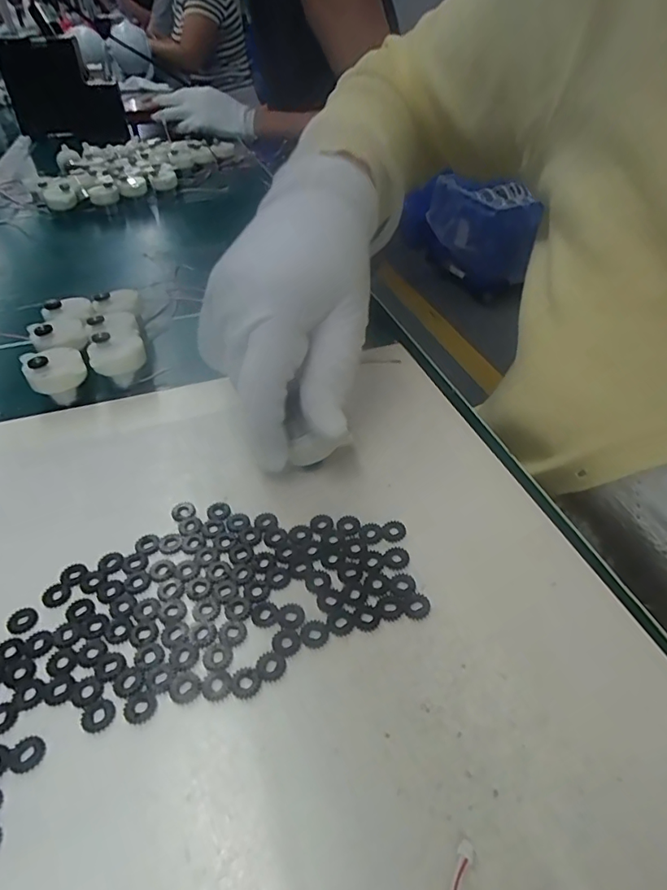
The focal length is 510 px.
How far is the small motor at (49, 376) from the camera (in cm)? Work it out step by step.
Opposite edges: (21, 370), (87, 370)
Real size ≈ 4.0 cm
Apparent size = 87 - 21 = 66 px
Distance from the camera = focal length · real size / apparent size = 510 · 4.0 / 66 = 30.9 cm
